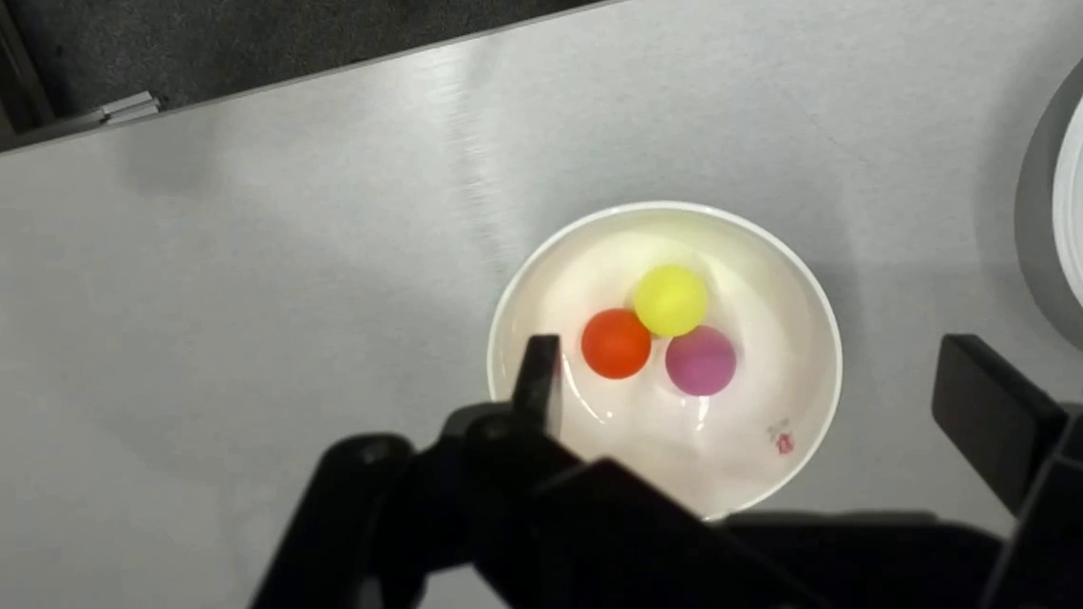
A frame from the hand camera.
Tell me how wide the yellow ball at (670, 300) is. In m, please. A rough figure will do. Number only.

0.04

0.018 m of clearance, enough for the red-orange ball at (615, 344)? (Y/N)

N

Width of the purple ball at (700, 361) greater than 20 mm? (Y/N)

Y

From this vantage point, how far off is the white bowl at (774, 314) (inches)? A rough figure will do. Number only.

15

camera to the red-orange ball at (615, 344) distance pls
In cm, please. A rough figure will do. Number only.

37

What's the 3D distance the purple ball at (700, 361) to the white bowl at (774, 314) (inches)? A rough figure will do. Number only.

2

